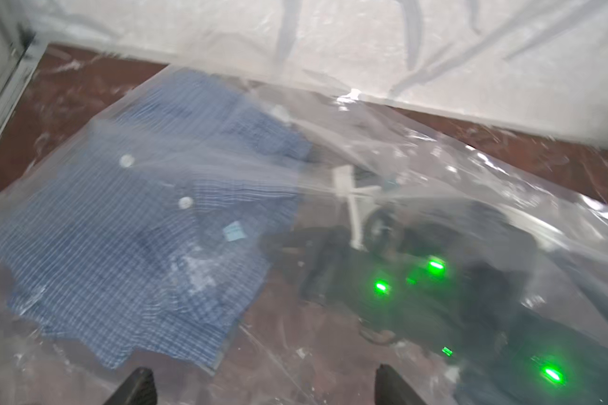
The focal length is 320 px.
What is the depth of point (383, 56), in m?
0.490
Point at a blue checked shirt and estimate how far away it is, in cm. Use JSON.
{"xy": [130, 253], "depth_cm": 33.8}
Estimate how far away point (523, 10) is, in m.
0.427
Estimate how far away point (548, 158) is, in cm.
53.3
